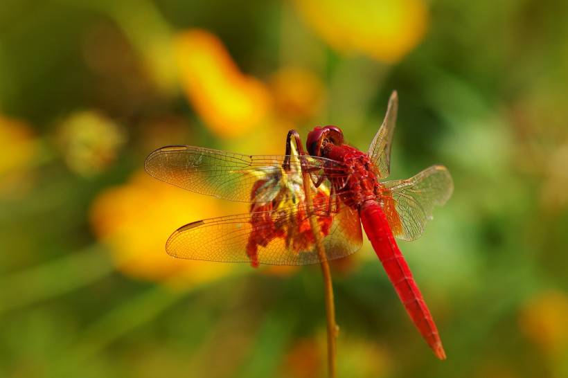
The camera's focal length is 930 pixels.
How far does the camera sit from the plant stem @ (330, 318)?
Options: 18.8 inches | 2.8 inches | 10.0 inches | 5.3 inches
5.3 inches
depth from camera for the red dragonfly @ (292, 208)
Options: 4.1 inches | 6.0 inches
6.0 inches
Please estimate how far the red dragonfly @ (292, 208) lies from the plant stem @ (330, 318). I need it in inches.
1.0 inches
